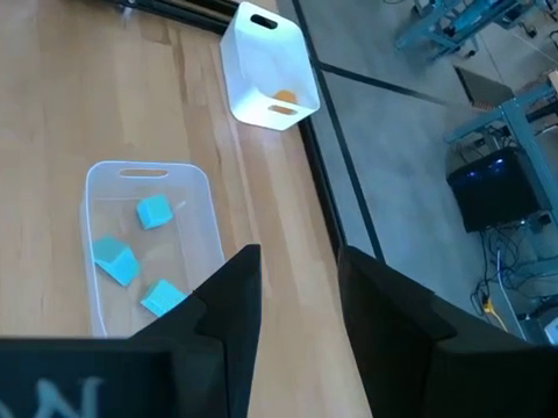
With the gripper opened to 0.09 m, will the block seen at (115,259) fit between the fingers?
yes
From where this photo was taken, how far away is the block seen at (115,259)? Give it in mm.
414
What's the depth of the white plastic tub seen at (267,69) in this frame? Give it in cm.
72.4
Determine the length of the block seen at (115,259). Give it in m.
0.059
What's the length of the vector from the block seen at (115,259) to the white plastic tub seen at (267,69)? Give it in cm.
48.1
